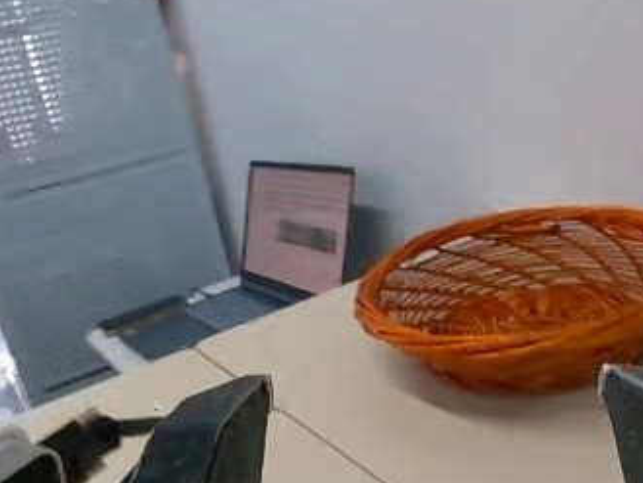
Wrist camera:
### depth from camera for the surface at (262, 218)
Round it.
The surface at (262, 218) is at a depth of 48 inches.

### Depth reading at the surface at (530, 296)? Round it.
The surface at (530, 296) appears at a camera distance of 26 inches.

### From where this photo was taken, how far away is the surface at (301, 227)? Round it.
In this image, the depth of the surface at (301, 227) is roughly 44 inches.

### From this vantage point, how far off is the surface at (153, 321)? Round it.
The distance between the camera and the surface at (153, 321) comes out to 47 inches.

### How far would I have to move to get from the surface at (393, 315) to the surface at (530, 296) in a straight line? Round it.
The actual distance between the surface at (393, 315) and the surface at (530, 296) is close to 5 inches.

